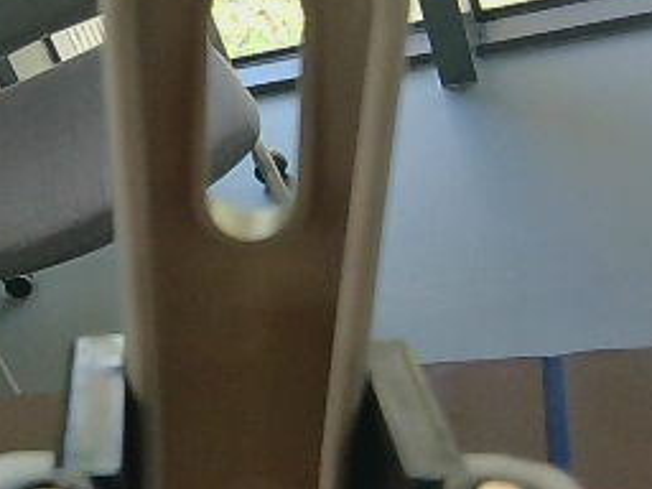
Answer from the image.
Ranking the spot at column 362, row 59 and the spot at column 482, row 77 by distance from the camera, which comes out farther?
spot at column 482, row 77
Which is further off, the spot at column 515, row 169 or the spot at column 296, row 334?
spot at column 515, row 169
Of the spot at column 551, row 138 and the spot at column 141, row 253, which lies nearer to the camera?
spot at column 141, row 253
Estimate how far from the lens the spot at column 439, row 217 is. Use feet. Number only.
6.3
